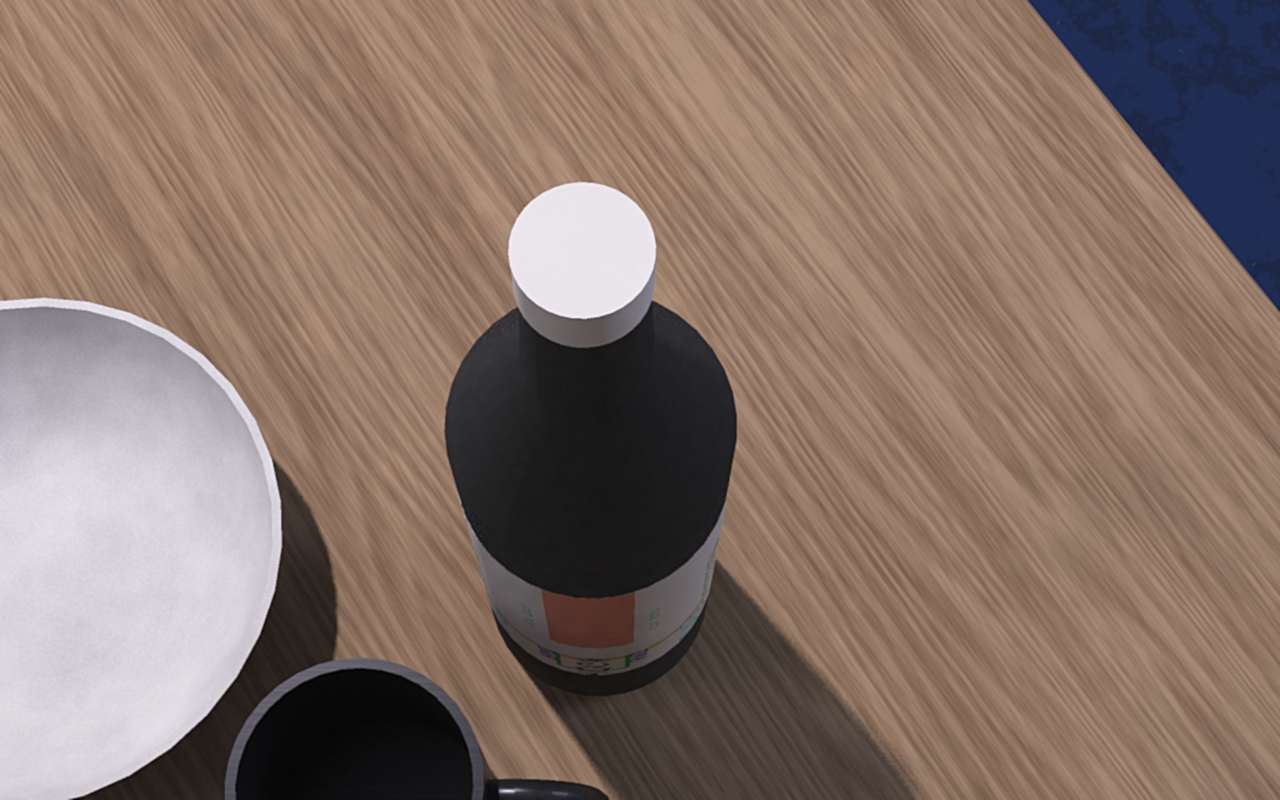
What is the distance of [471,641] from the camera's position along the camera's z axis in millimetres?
678

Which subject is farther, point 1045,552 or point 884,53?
point 884,53

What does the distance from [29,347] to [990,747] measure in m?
0.358

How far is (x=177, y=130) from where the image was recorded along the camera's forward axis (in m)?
0.739

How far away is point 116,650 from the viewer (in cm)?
67.1

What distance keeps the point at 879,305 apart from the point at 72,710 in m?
0.318

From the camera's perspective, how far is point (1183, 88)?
66.72 inches

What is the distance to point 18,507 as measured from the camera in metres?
0.687

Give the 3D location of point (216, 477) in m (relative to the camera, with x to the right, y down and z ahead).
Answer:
(-0.146, 0.027, 0.676)

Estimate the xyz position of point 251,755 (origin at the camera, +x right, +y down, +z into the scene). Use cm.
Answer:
(-11.5, 10.5, 58.1)

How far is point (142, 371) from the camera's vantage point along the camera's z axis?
679 millimetres

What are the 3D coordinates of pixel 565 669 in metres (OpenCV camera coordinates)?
(-0.024, 0.087, 0.632)

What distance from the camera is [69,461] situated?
692 millimetres

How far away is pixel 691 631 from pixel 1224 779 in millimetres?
189

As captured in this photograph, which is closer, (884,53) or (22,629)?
(22,629)

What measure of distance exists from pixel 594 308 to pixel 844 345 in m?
0.330

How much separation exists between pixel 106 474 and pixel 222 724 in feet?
0.324

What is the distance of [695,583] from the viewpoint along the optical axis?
0.574 m

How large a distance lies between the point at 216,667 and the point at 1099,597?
0.994 feet

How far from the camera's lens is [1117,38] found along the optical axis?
171.0 cm
